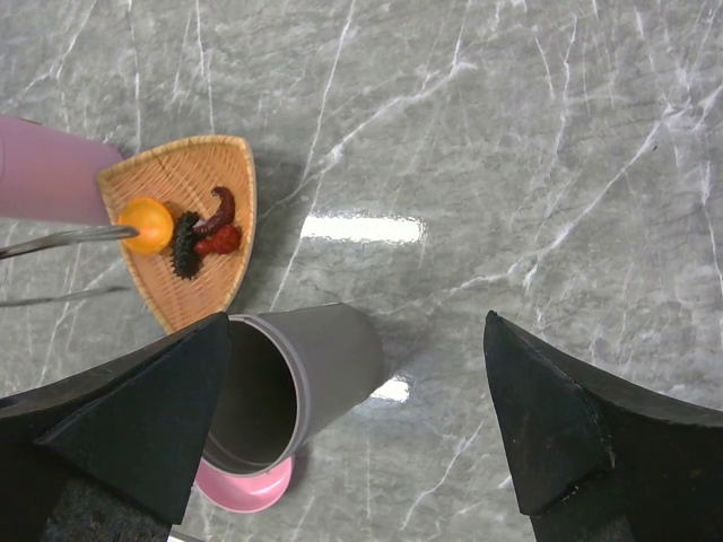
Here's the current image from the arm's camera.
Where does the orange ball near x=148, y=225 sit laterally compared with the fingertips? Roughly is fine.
9 inches to the left

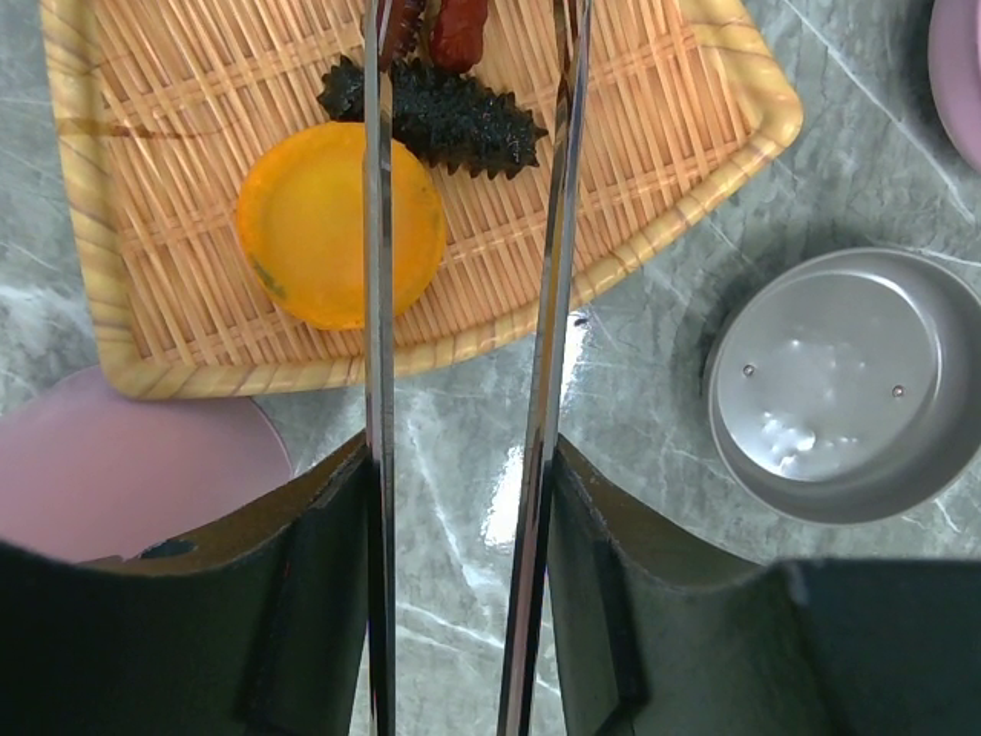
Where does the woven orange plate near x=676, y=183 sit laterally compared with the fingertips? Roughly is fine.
3 inches to the right

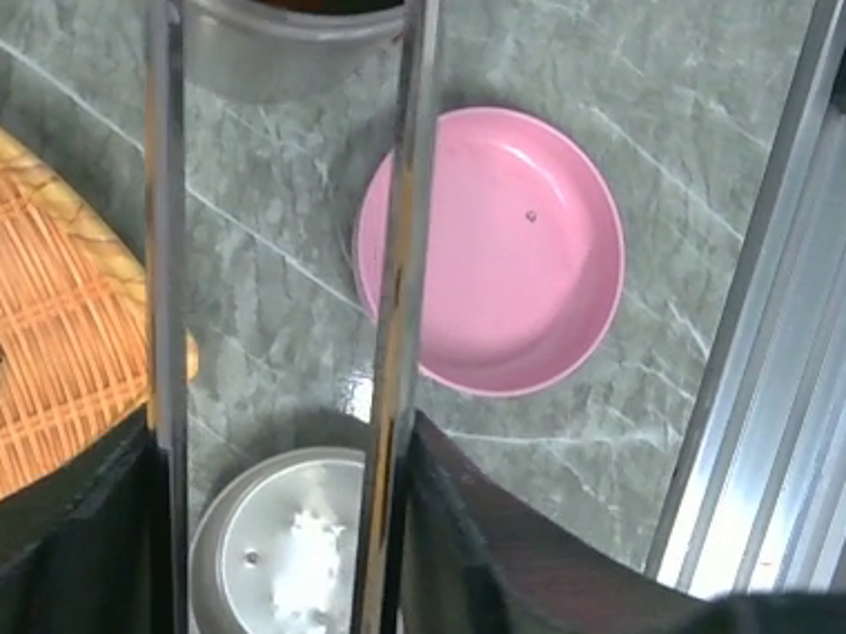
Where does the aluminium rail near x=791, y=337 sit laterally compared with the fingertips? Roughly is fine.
9 inches to the right

